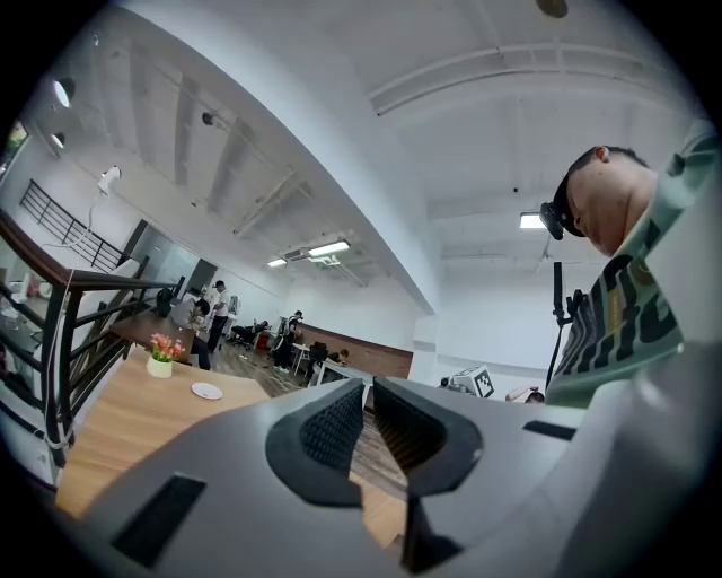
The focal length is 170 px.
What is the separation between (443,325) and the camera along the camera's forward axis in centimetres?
291.6

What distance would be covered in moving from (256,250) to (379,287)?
4880mm

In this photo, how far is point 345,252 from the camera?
397.7cm

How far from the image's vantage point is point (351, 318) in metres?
4.285

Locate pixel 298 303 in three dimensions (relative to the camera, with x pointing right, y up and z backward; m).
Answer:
(-2.362, -0.401, -5.867)

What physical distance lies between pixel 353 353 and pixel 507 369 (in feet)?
10.251

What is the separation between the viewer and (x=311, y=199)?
279.8 cm

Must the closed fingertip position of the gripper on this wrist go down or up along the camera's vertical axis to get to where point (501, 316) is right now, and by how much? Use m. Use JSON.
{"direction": "down", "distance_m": 0.359}

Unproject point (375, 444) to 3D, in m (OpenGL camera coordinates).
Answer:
(0.150, -2.114, -1.893)

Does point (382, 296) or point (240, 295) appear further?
point (240, 295)

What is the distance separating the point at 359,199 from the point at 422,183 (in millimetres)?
1495

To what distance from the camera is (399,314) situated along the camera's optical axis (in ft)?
11.763

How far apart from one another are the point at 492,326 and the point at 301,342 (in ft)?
16.537

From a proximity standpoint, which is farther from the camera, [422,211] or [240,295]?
[240,295]

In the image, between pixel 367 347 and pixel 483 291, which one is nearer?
pixel 483 291

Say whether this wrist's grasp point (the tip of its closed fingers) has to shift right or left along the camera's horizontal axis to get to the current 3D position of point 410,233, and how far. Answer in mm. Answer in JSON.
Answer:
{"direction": "right", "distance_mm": 543}

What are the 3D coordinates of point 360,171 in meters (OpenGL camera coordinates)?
(-0.031, 0.986, -1.215)

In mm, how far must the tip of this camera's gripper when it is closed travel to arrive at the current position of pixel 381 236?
1453

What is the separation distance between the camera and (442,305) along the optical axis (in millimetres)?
3062

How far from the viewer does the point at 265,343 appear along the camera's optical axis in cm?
548.5

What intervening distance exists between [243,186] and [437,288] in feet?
15.409

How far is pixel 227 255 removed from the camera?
16.242 ft

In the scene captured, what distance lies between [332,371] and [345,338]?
3.151 feet

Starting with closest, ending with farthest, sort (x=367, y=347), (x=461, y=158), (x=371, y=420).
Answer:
(x=461, y=158)
(x=371, y=420)
(x=367, y=347)

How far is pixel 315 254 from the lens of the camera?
12.103 feet

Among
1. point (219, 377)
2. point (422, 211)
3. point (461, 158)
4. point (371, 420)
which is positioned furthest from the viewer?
point (371, 420)

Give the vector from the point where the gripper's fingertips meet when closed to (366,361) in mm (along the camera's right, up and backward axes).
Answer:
(33, -1528, -3576)
